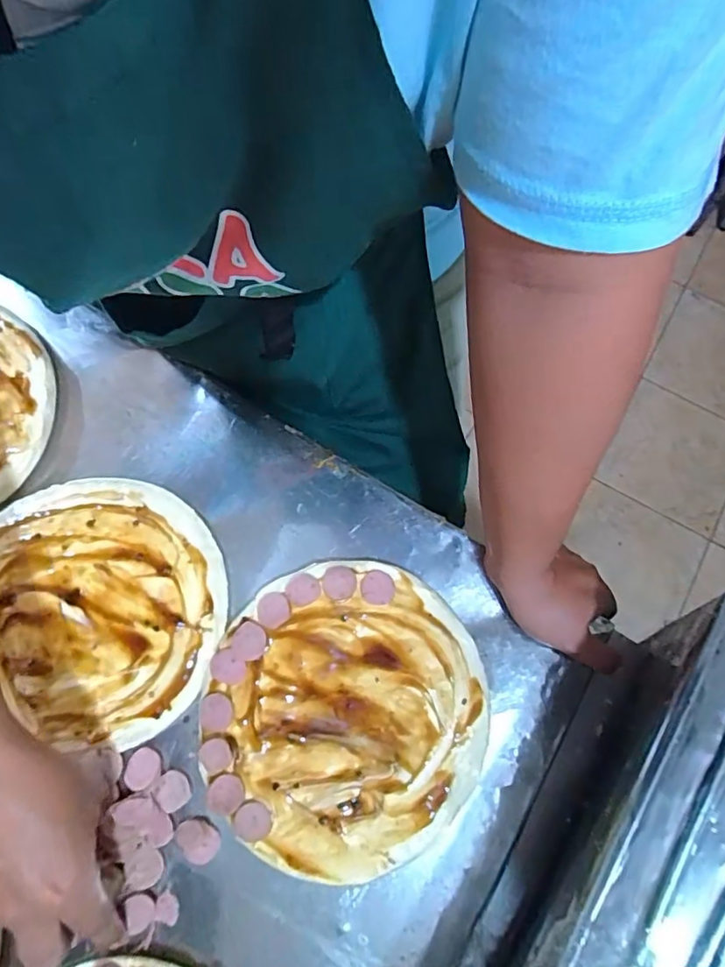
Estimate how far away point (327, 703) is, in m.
0.371
